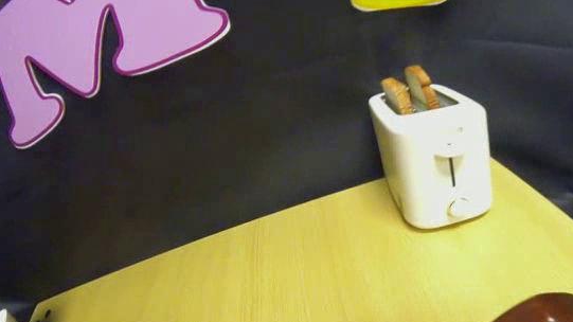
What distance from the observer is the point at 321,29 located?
0.438 m

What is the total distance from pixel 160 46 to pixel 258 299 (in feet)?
1.276

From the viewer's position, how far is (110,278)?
60.7 centimetres

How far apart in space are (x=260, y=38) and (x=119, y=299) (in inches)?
20.75

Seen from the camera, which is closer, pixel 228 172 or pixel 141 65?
pixel 141 65

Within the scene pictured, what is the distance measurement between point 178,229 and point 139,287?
0.461 ft

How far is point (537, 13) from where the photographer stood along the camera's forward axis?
0.398 meters

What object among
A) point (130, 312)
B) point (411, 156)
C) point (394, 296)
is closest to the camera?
point (394, 296)

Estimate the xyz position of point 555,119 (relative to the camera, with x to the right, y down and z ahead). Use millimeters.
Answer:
(457, -117, 466)

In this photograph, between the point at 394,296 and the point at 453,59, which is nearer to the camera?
the point at 394,296

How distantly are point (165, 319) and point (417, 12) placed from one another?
0.628m

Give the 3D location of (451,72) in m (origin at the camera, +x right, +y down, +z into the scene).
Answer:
(0.248, -0.175, 0.489)

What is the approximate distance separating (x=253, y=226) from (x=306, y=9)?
395 millimetres

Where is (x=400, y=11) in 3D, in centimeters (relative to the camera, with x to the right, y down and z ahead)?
(14.3, -26.1, 44.3)

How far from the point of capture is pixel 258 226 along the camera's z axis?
22.45 inches

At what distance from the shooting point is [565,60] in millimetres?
415

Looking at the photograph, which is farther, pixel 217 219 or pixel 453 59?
pixel 217 219

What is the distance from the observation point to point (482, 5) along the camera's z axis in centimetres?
42.4

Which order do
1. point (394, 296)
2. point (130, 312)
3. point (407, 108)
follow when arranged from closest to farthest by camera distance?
point (394, 296)
point (407, 108)
point (130, 312)

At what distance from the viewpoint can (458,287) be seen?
0.308m

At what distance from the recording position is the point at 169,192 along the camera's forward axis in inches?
20.86

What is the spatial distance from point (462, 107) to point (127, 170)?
47.7 centimetres

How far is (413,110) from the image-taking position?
426 millimetres
